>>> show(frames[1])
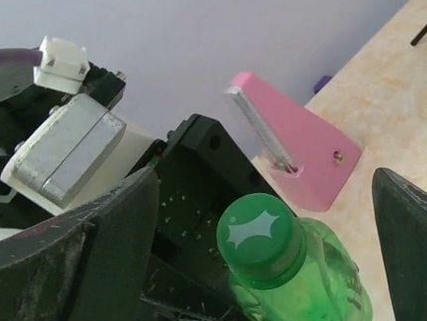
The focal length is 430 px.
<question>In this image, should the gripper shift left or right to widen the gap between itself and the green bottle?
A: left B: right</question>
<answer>A</answer>
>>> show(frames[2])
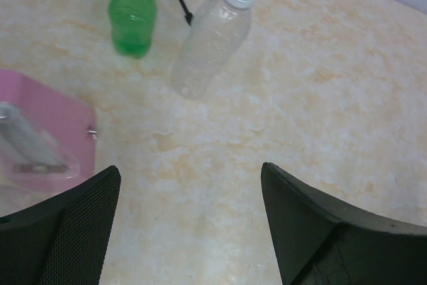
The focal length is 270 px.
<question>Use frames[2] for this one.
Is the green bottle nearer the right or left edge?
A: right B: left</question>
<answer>B</answer>
